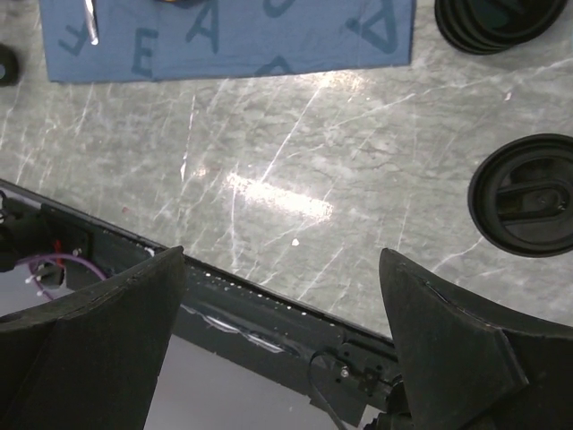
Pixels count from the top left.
Moving forward 190 mm along where it's aimed, does the hand stay short of the blue placemat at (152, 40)? (Y/N)
Y.

Does the end effector have to travel left to line up with the blue placemat? (Y/N)
Y.

